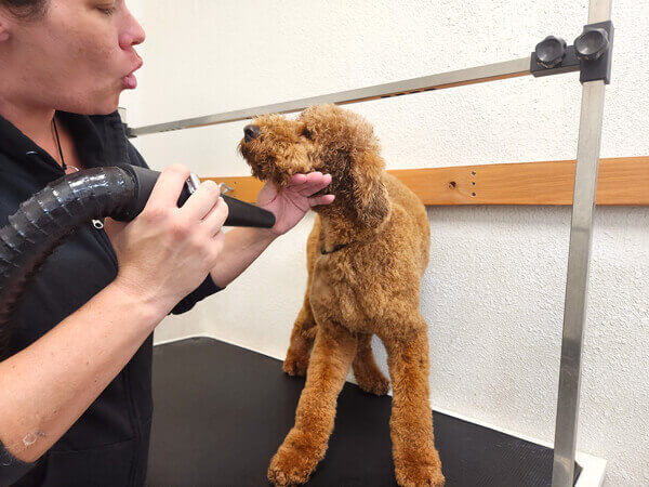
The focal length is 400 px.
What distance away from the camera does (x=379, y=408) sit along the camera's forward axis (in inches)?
42.0

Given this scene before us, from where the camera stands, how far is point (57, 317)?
57 cm

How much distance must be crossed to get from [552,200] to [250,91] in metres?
1.09

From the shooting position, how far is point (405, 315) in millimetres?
804

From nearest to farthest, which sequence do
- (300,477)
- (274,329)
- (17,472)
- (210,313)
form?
(17,472) → (300,477) → (274,329) → (210,313)

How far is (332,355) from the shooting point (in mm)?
890

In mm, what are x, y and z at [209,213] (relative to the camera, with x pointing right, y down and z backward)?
(-128, -33, -439)

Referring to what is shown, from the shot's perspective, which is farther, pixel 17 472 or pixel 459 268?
pixel 459 268

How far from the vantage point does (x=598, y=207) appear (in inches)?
33.9

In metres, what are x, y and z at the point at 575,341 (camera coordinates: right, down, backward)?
(0.36, 0.14, -0.57)

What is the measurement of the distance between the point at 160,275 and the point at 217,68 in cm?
141

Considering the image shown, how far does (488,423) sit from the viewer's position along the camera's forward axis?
40.4 inches

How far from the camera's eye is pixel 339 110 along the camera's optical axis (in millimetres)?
771

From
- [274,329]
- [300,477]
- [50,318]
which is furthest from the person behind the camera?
[274,329]

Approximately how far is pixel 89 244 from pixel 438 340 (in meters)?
0.88

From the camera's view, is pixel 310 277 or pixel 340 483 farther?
pixel 310 277

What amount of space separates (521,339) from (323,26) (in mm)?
1077

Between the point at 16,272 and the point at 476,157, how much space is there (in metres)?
0.96

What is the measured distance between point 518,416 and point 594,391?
185 mm

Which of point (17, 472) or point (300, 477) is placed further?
point (300, 477)

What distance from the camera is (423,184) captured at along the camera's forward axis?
1.06 meters

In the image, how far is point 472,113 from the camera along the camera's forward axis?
3.28ft

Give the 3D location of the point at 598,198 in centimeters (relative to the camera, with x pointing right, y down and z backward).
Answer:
(58, -9, -83)
